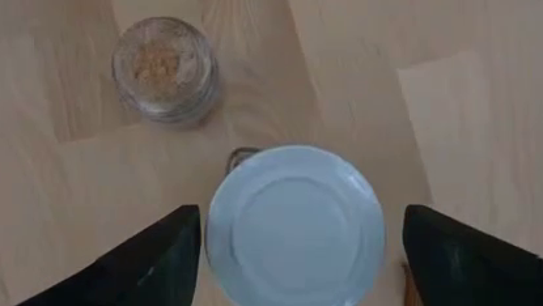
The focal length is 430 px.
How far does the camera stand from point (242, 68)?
0.687ft

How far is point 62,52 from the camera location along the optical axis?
0.207 metres

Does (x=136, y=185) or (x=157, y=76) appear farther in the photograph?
(x=136, y=185)

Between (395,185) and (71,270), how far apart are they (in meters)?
0.164

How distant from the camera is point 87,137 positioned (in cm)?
20.7

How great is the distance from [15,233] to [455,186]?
8.58 inches

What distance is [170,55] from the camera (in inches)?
5.89

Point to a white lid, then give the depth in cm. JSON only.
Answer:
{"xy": [295, 236], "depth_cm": 10.0}

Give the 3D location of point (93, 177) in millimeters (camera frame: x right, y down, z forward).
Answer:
(-87, 12, 206)

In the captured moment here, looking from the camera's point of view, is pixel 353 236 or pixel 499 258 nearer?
pixel 499 258

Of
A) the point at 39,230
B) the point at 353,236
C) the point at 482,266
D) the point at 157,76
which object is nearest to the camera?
the point at 482,266

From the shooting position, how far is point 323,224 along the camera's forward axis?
0.101m

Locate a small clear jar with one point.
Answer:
(165, 71)

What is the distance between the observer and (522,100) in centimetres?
21.3

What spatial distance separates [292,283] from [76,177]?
147 mm

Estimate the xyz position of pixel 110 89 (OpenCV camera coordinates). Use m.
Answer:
(-0.079, -0.031, 0.207)

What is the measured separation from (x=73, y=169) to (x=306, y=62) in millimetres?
126

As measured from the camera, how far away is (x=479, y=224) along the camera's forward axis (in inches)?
8.28

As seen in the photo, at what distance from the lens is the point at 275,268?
100mm
